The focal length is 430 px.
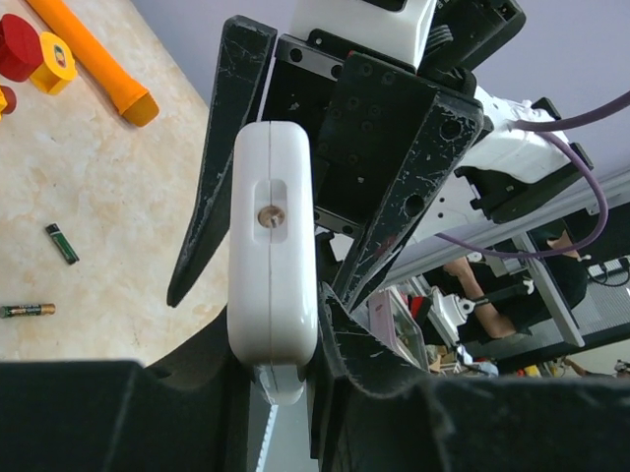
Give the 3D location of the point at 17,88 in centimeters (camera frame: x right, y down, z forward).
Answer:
(-31.7, -15.8, 42.7)

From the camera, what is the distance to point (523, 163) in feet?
1.423

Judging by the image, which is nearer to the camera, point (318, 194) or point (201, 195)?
point (201, 195)

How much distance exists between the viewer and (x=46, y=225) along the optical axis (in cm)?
39.1

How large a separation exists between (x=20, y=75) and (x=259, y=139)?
0.466m

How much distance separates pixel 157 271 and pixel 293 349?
0.454 m

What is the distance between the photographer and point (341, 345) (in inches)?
3.87

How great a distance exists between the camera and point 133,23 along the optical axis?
684 millimetres

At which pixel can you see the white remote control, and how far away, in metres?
(270, 246), 0.084 metres

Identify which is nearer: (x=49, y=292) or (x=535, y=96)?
(x=49, y=292)

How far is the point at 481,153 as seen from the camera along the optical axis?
0.382m

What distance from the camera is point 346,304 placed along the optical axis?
0.183m

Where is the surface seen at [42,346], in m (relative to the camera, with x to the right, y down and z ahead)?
(-0.231, 0.094, 0.343)

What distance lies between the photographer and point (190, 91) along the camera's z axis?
75.3cm

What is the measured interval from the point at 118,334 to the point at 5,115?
247mm

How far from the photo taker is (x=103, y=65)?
52.2cm

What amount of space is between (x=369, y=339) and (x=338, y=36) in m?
0.145

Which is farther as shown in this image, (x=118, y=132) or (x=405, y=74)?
(x=118, y=132)
